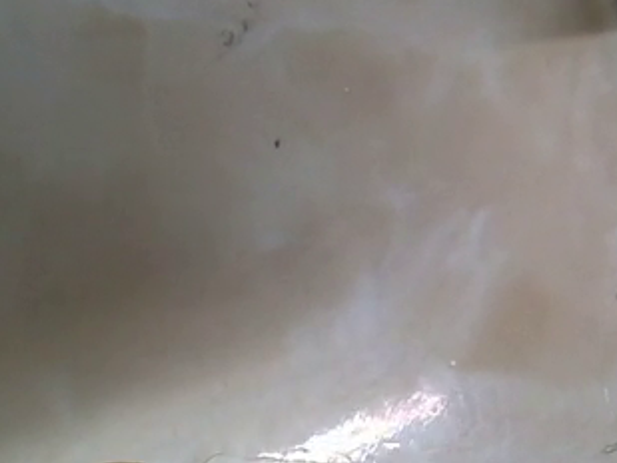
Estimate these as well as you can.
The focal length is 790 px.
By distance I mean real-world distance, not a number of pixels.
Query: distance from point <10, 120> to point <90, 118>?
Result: Approximately 0.5 in
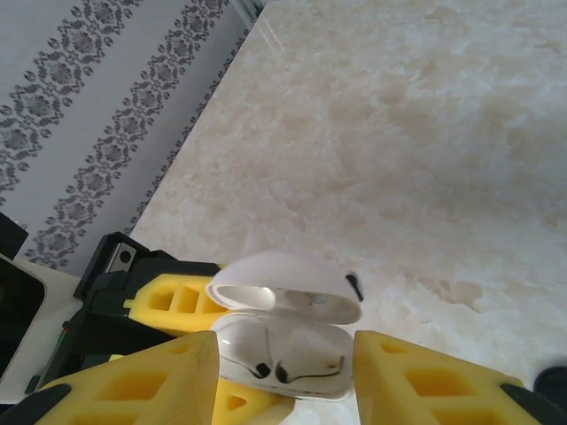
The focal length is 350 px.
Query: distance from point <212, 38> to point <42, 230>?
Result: Approximately 19.1 in
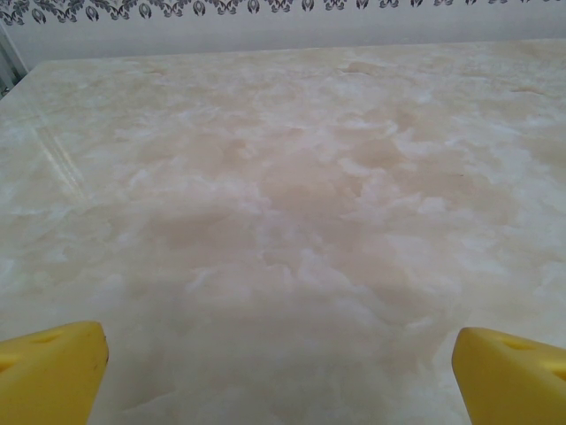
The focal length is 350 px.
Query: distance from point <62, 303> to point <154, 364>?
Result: Approximately 2.6 in
